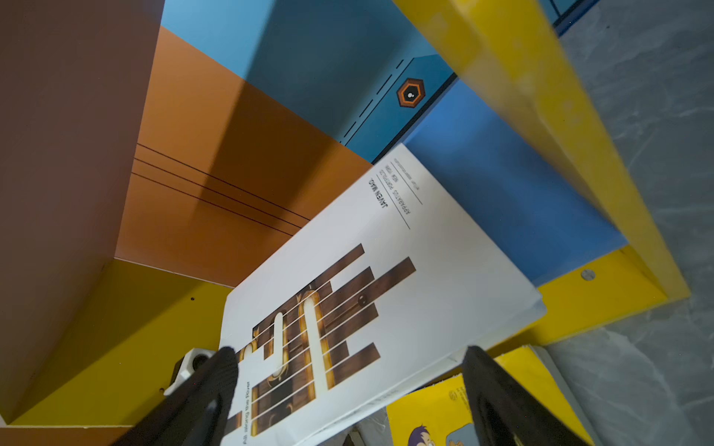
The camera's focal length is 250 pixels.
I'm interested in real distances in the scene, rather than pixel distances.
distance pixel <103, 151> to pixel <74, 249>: 103 mm
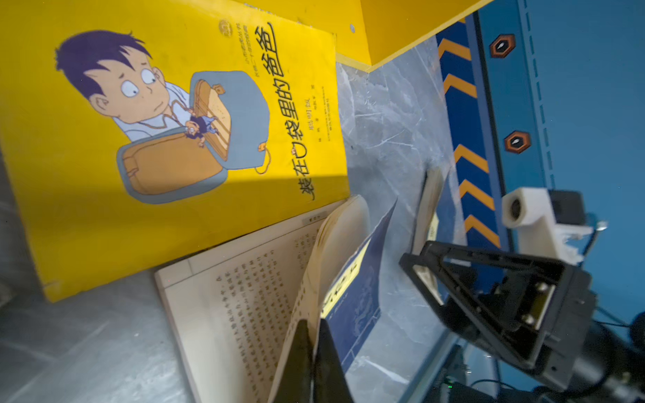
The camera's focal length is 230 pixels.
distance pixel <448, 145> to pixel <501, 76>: 182 mm
